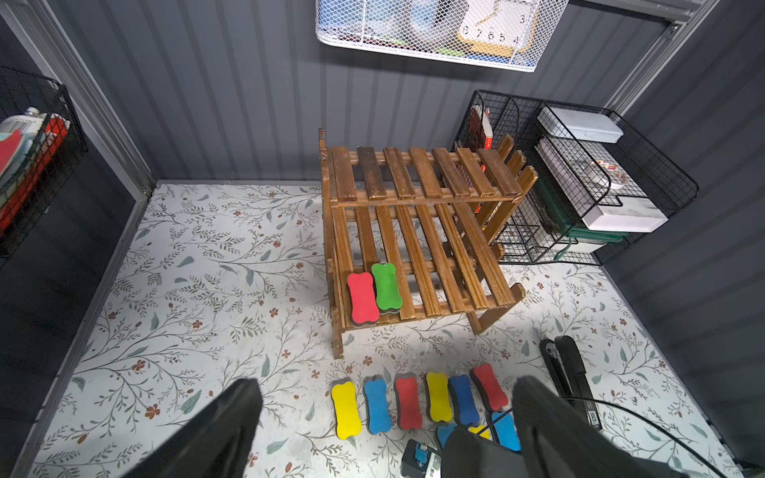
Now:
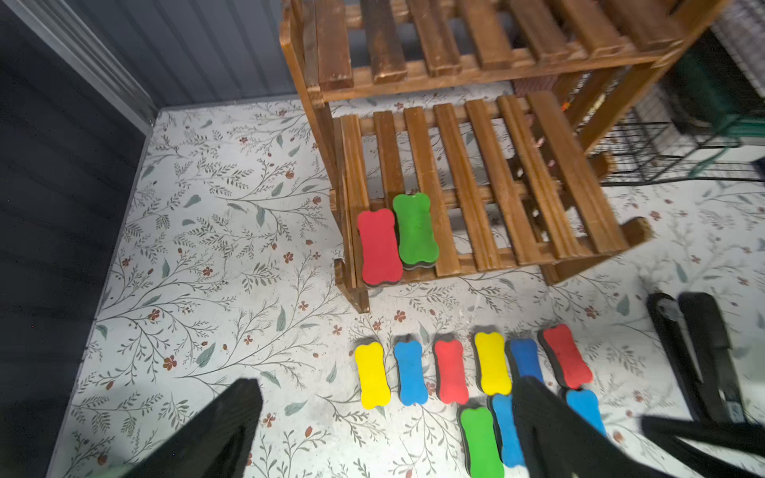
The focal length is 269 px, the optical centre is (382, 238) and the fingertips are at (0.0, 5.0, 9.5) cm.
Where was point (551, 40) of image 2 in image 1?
[460, 186]
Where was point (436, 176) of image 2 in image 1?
[398, 252]
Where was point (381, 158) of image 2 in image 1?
[361, 238]
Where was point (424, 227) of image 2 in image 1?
[392, 285]
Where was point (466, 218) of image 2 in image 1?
[418, 281]
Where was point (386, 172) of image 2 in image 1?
[364, 247]
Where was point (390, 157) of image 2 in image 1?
[367, 238]
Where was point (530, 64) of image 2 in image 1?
[451, 197]
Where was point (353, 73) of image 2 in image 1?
[356, 193]
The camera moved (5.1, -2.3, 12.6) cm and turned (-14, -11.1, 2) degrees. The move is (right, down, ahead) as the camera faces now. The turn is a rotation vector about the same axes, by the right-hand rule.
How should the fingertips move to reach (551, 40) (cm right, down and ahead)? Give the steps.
Match in image 1: (460, 186)
Lens distortion: small, but non-square pixels can throw off triangulation
Depth: about 20.4 cm
Right of the camera: about 12.9 cm
Down from the camera: about -14.2 cm
From the fingertips = (right, down, depth) - fingertips = (12.9, -14.2, 20.4) - (0.0, 5.0, 9.5) = (12.9, -19.2, 10.9) cm
Would closing now pinch that exact spot? no
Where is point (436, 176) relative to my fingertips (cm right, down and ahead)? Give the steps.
Match in image 1: (398, 252)
Lens distortion: small
Corrected for the turn = (398, 252) rotated by (14, 11.1, -2) degrees = (452, 183)
Parallax in x = 452 - 436 = 16 px
Pixels from centre = 452 - 382 = 70 px
Depth = (focal length * move right - pixels from centre * move ahead) / parallax = (269 * 5.1 - 70 * 12.6) / 16 = (1371.9 - 882) / 16 = 489.9 / 16 = 30.6 cm
Right of the camera: about 6.2 cm
Down from the camera: about -6.6 cm
From the fingertips = (right, down, depth) - fingertips = (6.2, -6.6, 30.6) - (0.0, 5.0, 9.5) = (6.2, -11.6, 21.1) cm
Would closing now pinch that exact spot? no
